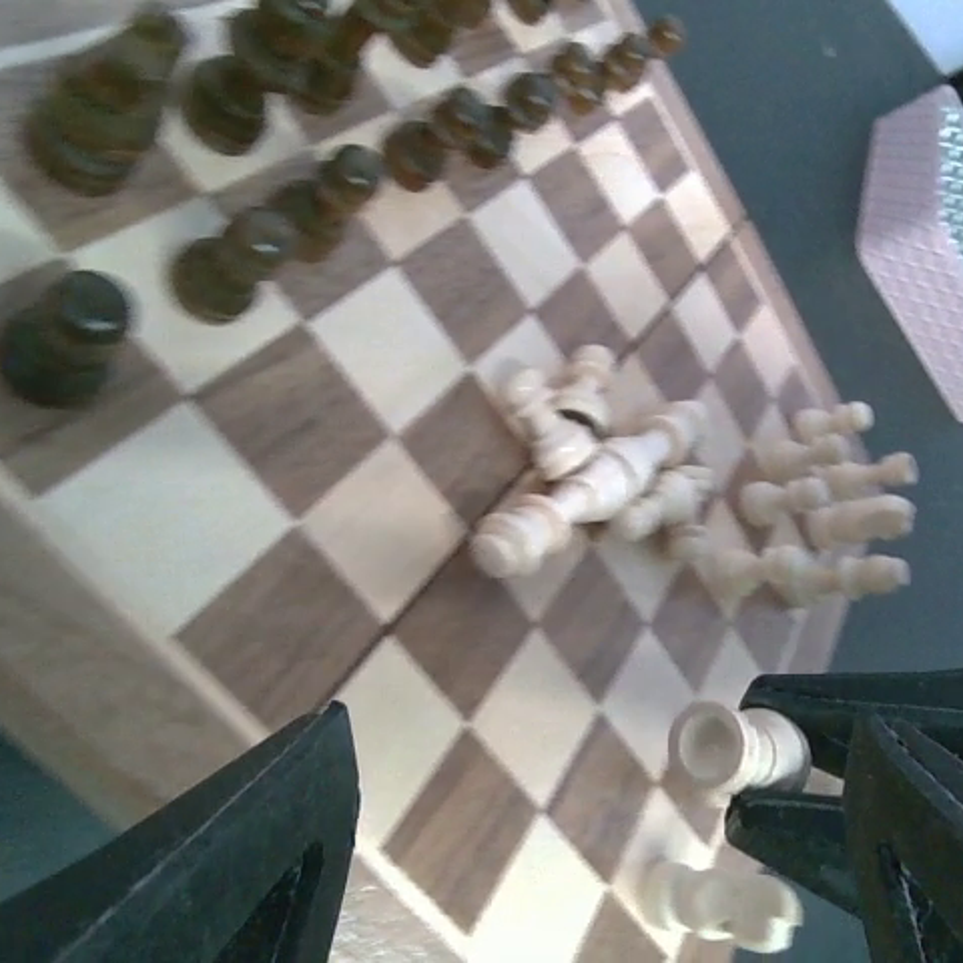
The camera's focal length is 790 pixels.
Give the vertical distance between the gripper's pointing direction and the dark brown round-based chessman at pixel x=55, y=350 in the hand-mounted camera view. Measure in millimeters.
Up by 41 mm.
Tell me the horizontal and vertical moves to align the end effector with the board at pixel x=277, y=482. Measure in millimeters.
Left by 63 mm; up by 7 mm.
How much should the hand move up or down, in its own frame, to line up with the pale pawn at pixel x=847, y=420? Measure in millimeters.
Down by 36 mm.
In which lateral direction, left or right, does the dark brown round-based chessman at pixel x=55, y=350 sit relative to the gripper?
Left.
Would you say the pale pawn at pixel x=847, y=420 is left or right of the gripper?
Right.
